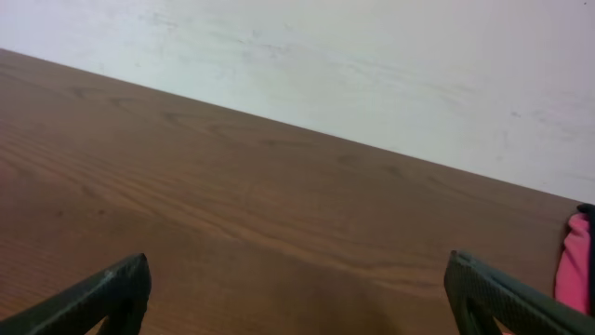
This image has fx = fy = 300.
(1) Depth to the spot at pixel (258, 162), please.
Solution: The distance from the camera to the spot at pixel (258, 162) is 47.8cm.
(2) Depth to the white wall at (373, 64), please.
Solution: The distance from the camera to the white wall at (373, 64) is 54.3cm.
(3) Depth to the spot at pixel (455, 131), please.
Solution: The distance from the camera to the spot at pixel (455, 131) is 56.6cm.
